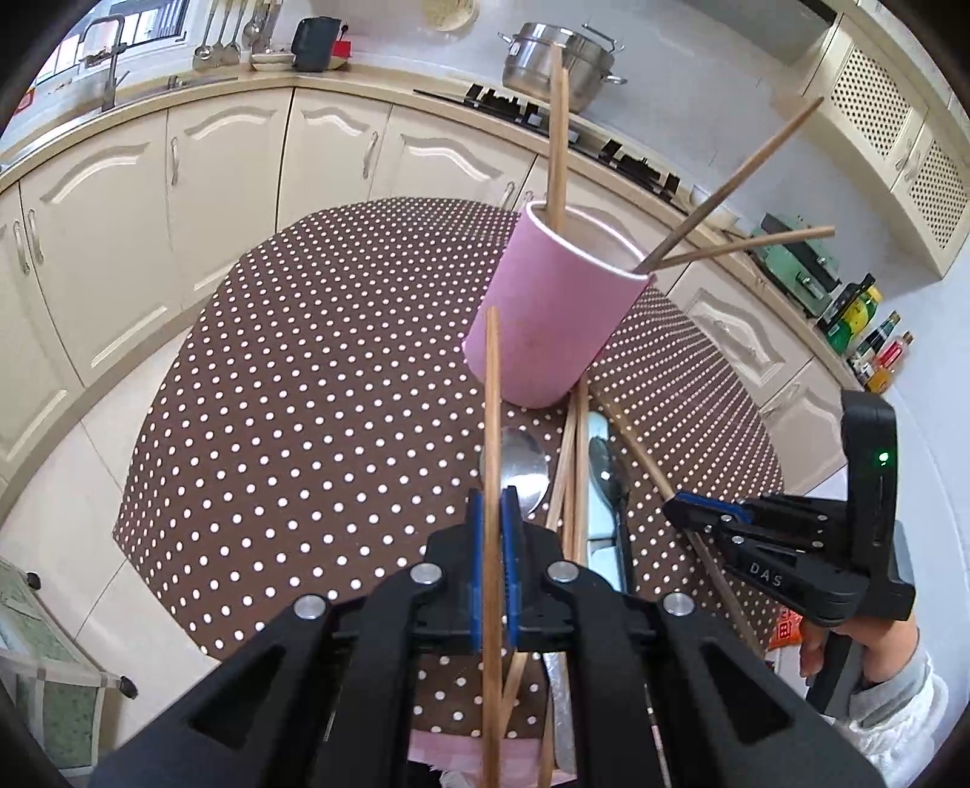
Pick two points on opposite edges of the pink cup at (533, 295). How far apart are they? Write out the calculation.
Actual size ~ 7.6 cm
Opposite edges: (497, 267), (602, 347)
Apparent size = sqrt((602 - 497)**2 + (347 - 267)**2) = 132 px
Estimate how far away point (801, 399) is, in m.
0.730
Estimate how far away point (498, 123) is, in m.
0.650
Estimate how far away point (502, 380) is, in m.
0.231
